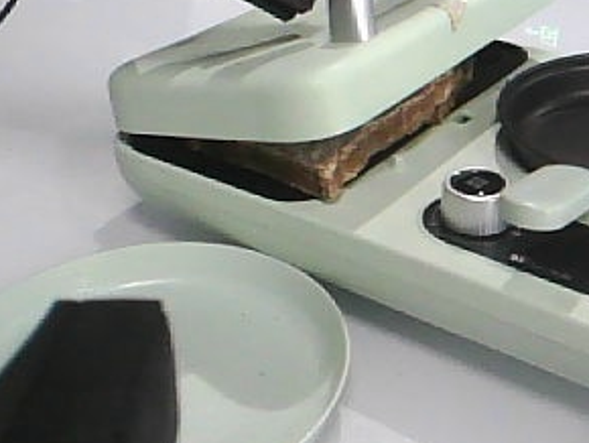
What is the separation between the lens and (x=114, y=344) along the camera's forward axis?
97mm

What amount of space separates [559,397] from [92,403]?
0.387 m

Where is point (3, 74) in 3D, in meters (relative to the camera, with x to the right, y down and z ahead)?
(-0.225, -0.116, 0.799)

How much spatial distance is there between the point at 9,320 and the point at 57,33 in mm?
432

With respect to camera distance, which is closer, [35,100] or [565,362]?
[565,362]

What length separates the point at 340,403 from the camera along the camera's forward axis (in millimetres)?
453

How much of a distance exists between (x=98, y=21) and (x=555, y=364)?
1.968 ft

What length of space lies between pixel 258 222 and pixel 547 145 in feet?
0.526

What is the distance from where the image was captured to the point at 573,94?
1.864ft

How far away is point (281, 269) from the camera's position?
50.1 cm

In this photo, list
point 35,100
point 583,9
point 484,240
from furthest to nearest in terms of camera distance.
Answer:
point 583,9
point 35,100
point 484,240

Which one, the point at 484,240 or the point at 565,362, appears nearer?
the point at 565,362

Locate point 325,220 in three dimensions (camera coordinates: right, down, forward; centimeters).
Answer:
(1.5, 0.0, 47.2)

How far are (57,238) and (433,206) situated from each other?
23.3 cm

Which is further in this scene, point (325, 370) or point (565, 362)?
point (325, 370)

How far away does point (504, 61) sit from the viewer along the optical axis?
24.57 inches

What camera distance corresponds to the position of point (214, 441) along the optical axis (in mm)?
431

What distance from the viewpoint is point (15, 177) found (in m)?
0.656

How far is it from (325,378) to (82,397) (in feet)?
1.208

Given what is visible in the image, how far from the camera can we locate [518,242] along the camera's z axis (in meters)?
0.441

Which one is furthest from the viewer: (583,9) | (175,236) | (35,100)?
(583,9)

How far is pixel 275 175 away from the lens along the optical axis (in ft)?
1.641

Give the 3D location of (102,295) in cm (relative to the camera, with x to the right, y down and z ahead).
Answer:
(-9.4, 3.6, 52.0)
